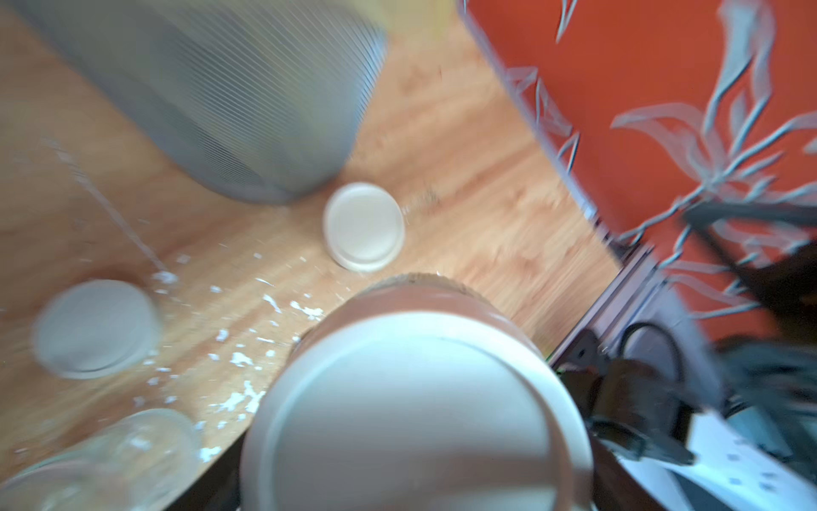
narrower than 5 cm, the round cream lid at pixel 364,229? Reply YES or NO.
NO.

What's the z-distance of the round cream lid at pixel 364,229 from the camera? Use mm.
~285 mm.

